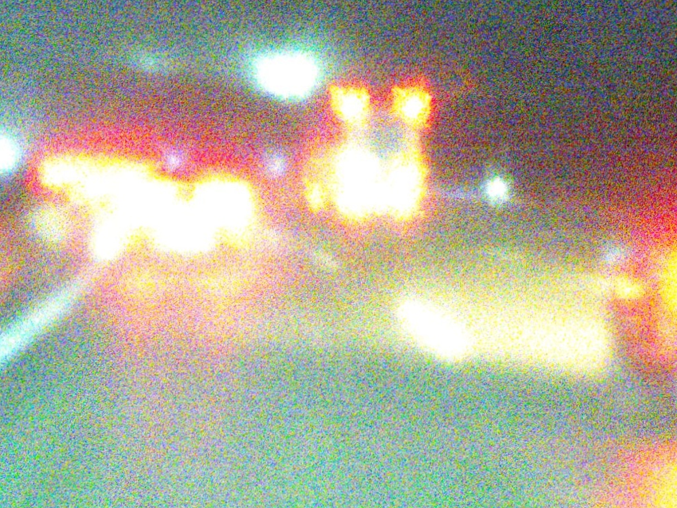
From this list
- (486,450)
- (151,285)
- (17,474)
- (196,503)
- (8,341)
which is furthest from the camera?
(151,285)

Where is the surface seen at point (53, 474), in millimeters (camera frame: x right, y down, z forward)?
(-1413, 1085, 11546)

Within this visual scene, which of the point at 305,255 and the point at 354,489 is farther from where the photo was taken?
the point at 305,255

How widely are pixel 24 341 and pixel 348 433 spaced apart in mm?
7836

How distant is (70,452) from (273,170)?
2302cm

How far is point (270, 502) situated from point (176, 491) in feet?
1.55

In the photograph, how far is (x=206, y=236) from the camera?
3545cm

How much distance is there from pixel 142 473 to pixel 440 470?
1.52 meters

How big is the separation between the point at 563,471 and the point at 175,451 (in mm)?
2290

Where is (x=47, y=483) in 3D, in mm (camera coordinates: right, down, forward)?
(-1402, 1099, 11239)

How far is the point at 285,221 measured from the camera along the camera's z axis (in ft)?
117

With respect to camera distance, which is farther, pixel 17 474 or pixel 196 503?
pixel 17 474

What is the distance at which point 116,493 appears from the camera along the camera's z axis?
10883mm

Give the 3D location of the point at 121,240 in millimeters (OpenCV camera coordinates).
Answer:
(-3321, -204, 35474)

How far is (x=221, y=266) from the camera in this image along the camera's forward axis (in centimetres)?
3553

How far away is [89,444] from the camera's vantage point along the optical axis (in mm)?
12867

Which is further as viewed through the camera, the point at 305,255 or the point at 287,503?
the point at 305,255

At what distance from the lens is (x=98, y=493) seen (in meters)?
10.8

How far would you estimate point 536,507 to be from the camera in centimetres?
1061

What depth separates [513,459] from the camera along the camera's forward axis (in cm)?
1223

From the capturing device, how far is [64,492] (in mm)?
11013

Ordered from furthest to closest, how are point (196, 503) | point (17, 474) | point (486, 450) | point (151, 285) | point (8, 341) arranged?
1. point (151, 285)
2. point (8, 341)
3. point (486, 450)
4. point (17, 474)
5. point (196, 503)

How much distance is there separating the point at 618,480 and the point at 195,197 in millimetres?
24474
